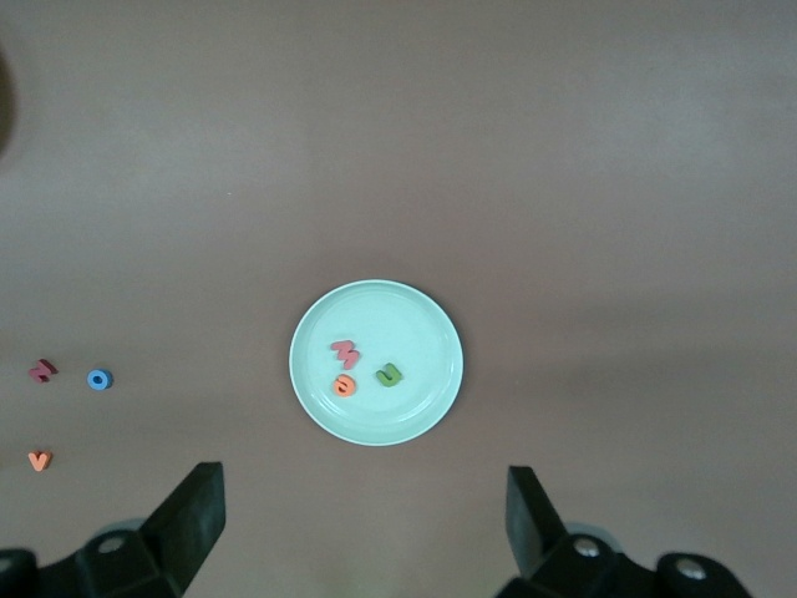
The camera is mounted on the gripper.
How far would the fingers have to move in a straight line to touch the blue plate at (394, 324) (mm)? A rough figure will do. 401 mm
